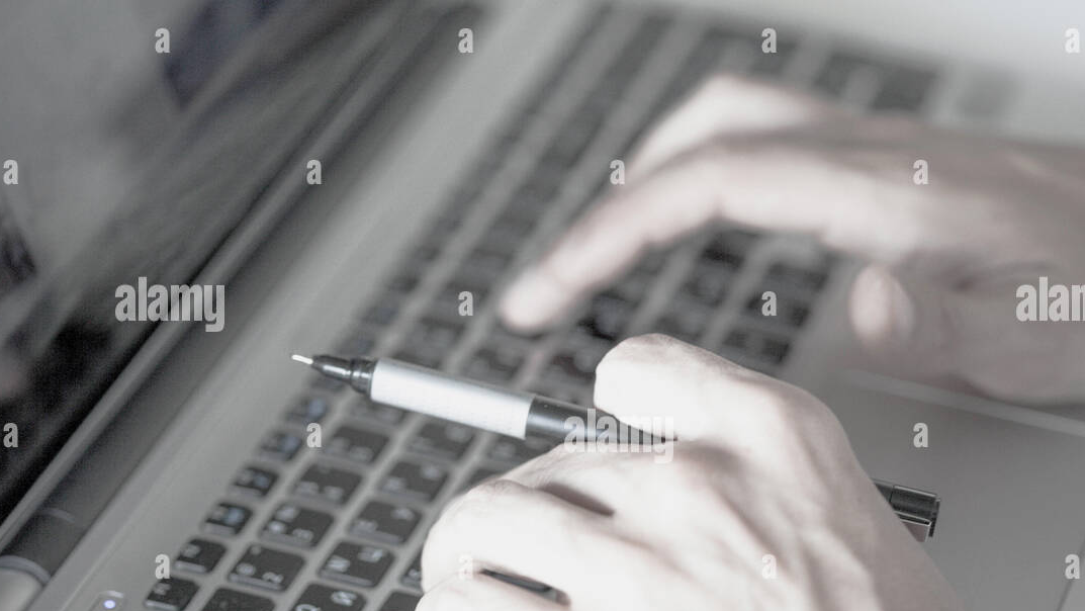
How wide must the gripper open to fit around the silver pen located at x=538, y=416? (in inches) 0.3 inches
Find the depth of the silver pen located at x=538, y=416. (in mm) 422 millimeters
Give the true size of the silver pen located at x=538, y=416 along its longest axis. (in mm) 132 millimeters
